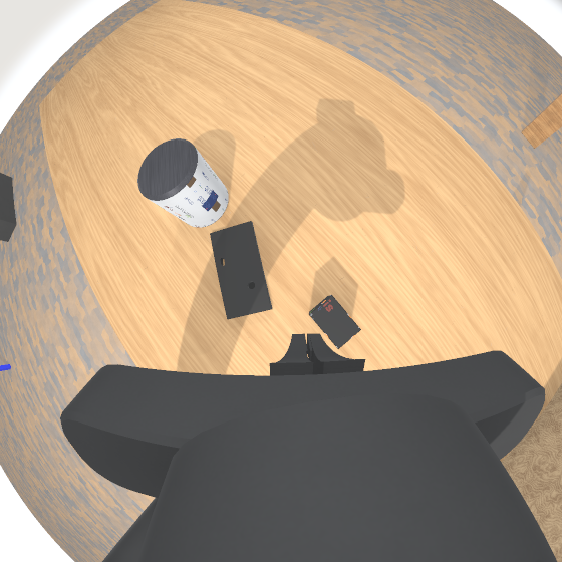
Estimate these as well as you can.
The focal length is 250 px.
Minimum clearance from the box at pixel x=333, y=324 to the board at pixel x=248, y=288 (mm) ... 44
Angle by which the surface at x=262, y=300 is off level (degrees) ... 1
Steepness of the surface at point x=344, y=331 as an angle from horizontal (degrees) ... 0
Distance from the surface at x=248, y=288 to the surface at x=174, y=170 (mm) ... 160
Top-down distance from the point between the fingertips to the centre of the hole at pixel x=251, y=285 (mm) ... 79
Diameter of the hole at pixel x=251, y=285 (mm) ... 9
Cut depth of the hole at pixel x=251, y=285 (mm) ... 6
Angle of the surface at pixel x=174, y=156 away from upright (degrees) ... 90
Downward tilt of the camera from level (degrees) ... 82
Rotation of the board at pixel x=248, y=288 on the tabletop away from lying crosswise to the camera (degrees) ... 76
